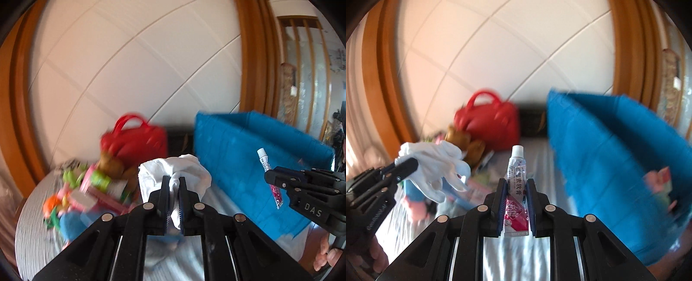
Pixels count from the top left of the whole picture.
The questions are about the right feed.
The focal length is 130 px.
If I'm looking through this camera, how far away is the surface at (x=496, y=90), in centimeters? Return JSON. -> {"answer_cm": 70.8}
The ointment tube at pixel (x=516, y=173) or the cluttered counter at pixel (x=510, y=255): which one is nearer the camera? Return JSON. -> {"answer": "ointment tube"}
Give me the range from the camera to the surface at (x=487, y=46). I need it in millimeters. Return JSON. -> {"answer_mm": 559}
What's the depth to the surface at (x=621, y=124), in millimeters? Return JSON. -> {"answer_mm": 483}
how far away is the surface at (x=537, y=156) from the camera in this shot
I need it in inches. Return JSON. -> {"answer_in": 23.6}
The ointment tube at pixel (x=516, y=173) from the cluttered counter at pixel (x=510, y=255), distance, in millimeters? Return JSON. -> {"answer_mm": 302}
